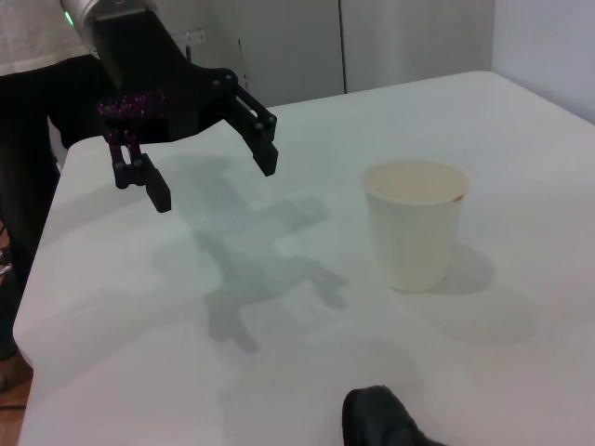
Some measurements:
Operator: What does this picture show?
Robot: It shows a black robotic gripper reaching over a white table that has a single pale cup on it.
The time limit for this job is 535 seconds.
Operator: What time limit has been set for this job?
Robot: The time limit is 535 seconds.
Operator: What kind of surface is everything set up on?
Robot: It is a smooth white tabletop.
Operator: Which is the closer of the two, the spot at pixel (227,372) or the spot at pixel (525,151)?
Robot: The spot at pixel (227,372).
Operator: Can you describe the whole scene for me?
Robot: A pale cup stands on a white table, and a black robotic gripper with open jaws hovers over the table on the left. The gripper casts a shadow on the tabletop, and part of another dark object shows at the bottom edge. Light grey panels or walls are visible in the background.
